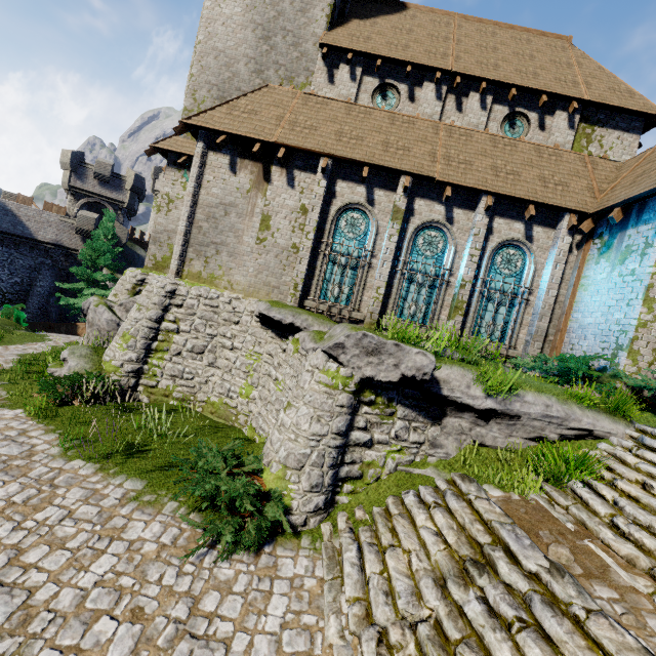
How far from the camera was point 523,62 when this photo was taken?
50.9 ft

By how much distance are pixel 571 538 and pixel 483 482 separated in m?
1.75

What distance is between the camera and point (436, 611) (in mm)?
4457

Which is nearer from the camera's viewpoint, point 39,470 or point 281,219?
point 39,470

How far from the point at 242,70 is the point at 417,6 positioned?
1044 centimetres

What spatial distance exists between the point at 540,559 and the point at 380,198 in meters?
11.2

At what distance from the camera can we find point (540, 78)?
48.6ft

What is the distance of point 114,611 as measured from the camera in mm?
4504

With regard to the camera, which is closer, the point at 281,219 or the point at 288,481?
the point at 288,481

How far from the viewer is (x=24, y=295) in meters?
28.8

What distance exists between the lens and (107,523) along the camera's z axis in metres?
5.83

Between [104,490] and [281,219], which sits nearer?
[104,490]

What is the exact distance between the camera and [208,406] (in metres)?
11.6

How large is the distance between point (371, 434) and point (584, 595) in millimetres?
4270

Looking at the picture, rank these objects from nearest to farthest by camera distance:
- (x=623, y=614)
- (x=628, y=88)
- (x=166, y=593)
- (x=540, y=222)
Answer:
1. (x=623, y=614)
2. (x=166, y=593)
3. (x=540, y=222)
4. (x=628, y=88)

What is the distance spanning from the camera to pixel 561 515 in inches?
234

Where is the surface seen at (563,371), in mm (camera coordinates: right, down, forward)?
(7262, 1345, 10125)

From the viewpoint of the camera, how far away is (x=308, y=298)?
12633 mm

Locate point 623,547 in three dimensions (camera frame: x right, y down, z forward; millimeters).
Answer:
(4508, 3352, 5000)

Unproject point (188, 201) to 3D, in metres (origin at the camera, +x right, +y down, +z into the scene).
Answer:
(-5.33, -4.82, 12.48)

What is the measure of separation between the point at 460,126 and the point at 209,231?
11.1 m

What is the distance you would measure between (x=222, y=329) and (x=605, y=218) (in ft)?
46.4

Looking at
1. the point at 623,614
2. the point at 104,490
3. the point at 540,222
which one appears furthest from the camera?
the point at 540,222
